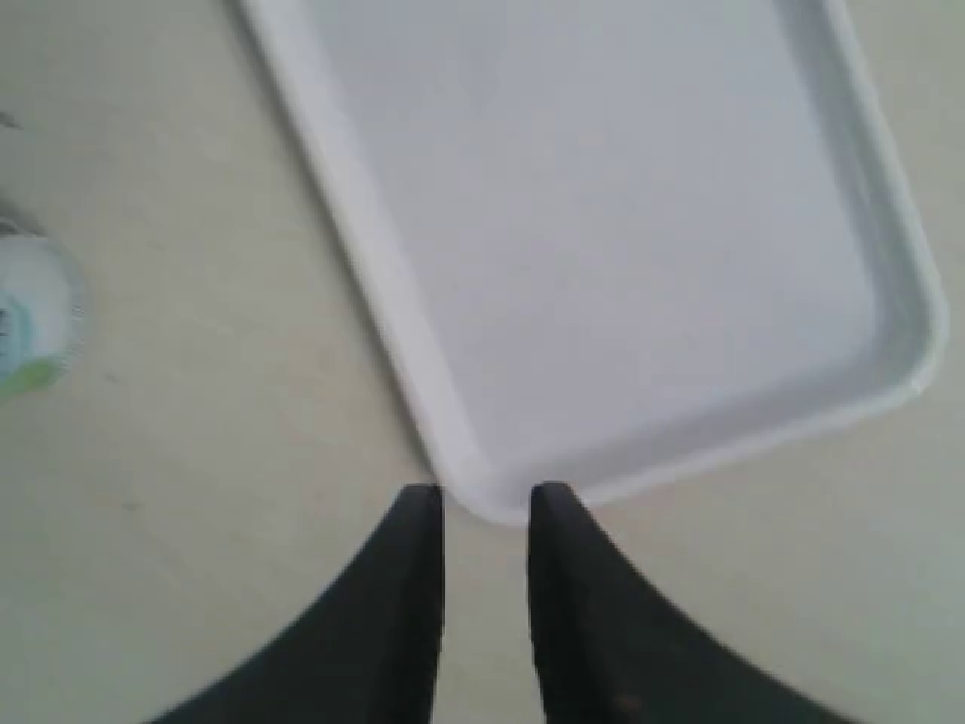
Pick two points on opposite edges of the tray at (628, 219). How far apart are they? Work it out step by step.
Real span: about 20.1 cm
Edge pixels: (357, 275), (876, 102)
Apparent span = sqrt((876 - 357)^2 + (275 - 102)^2) = 547 px
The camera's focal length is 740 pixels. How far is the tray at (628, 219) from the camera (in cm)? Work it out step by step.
Depth = focal length * real span / apparent span = 740 * 20.1 / 547 = 27.2 cm
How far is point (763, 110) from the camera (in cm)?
27.8
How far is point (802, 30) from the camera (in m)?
0.273
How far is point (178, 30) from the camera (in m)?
0.290
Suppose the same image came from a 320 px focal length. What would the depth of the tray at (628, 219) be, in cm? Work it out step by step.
Depth = focal length * real span / apparent span = 320 * 20.1 / 547 = 11.8 cm
